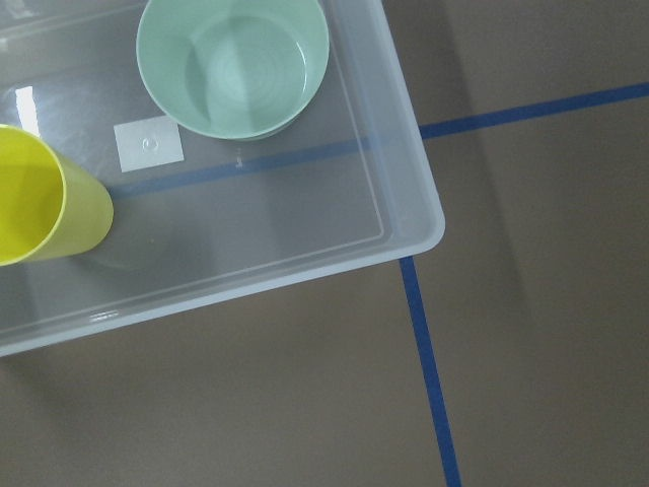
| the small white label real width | 4.4 cm |
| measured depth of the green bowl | 33.4 cm |
